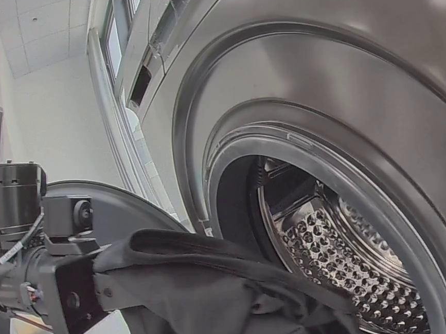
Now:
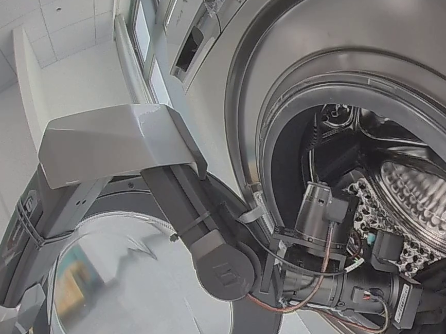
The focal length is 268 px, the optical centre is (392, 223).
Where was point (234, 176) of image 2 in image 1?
[186, 211]
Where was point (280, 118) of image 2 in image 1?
[219, 162]
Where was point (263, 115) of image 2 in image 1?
[206, 157]
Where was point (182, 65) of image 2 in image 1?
[135, 99]
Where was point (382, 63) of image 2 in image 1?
[302, 117]
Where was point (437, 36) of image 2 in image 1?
[347, 92]
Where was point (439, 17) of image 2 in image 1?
[348, 73]
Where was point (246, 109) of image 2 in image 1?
[191, 149]
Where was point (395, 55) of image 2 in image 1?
[313, 110]
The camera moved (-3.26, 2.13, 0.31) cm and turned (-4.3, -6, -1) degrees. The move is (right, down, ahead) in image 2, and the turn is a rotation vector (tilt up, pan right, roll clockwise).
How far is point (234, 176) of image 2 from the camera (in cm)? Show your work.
In image 1: (186, 211)
Lens distortion: too large to triangulate
Depth by eye ≈ 35.5 cm
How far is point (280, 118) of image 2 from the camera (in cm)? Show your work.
In image 1: (219, 162)
Lens distortion: too large to triangulate
Depth by eye ≈ 23.1 cm
